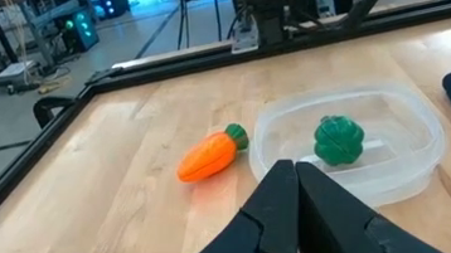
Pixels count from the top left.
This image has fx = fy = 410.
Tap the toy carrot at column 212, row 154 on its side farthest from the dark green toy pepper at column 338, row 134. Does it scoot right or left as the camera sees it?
Right

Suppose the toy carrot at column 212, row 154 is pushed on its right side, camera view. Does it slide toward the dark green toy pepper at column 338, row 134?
No

